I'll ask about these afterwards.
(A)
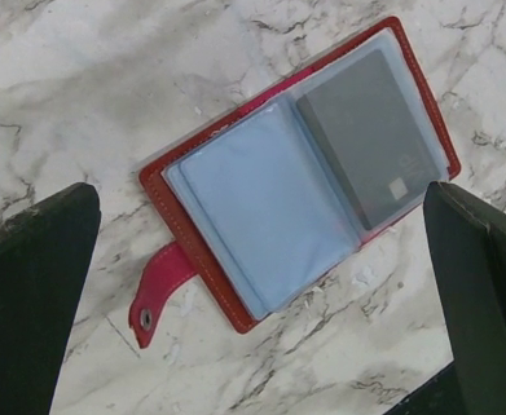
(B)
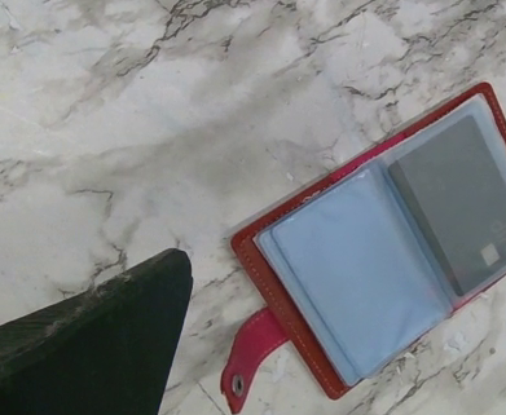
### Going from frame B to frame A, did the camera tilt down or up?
down

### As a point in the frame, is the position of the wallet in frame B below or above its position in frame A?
below

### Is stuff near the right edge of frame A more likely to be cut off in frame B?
yes

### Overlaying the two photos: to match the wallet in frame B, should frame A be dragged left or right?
right

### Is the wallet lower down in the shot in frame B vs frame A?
yes

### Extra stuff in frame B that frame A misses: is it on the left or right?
left

